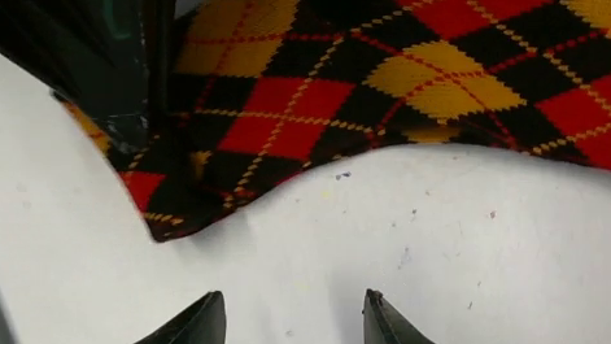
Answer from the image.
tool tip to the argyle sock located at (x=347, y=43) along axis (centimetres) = 10.4
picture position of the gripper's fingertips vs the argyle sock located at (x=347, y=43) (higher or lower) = lower
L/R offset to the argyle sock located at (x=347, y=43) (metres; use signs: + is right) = +0.019
